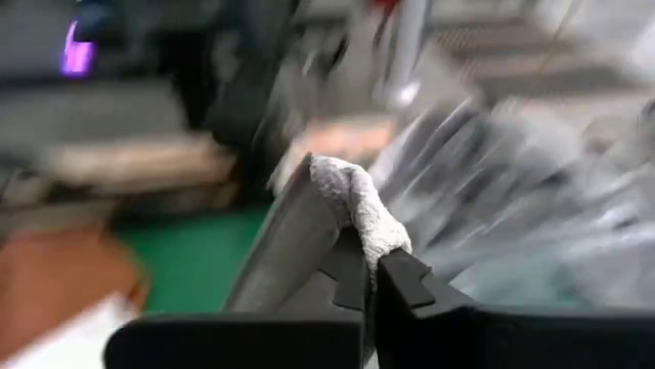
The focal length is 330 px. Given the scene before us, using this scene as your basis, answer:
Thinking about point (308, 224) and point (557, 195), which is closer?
point (308, 224)

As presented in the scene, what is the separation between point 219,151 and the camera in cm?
53.3

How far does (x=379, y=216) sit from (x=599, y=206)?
300 millimetres

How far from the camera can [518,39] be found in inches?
115.50

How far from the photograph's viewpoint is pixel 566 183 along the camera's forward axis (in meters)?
0.30

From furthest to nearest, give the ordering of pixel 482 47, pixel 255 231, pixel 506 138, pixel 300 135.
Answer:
pixel 482 47 > pixel 300 135 > pixel 255 231 > pixel 506 138

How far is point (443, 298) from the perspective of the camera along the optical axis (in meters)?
0.06

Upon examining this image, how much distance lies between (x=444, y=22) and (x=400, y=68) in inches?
45.62

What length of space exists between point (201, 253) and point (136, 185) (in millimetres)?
152

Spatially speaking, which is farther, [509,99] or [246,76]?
[509,99]

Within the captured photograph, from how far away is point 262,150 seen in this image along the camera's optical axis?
1.337 ft

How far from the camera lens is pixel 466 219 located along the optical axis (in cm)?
28.5

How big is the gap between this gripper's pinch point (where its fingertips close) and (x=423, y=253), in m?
0.17

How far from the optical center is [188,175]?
0.49m

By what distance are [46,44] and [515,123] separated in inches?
32.35

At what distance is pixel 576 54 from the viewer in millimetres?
2784

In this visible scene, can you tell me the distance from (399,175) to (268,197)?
21.5 cm

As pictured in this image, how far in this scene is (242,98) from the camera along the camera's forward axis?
39.1 cm

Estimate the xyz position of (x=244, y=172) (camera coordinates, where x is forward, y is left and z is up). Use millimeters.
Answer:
(487, 130, 19)

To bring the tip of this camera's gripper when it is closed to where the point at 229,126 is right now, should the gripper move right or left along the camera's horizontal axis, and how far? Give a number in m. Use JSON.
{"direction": "left", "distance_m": 0.133}

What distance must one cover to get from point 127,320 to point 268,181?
0.759 ft

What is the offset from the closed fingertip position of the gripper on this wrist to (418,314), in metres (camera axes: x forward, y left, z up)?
(-0.051, -0.004, -0.004)

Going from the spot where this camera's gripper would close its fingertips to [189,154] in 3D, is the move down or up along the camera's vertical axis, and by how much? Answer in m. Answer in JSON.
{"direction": "up", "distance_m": 0.069}

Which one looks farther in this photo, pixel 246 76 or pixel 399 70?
pixel 399 70

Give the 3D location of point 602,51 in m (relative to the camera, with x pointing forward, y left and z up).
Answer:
(2.835, -2.331, 1.160)

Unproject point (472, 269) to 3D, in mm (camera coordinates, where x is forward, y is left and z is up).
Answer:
(255, -108, -64)

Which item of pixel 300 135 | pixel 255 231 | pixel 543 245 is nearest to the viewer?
pixel 543 245
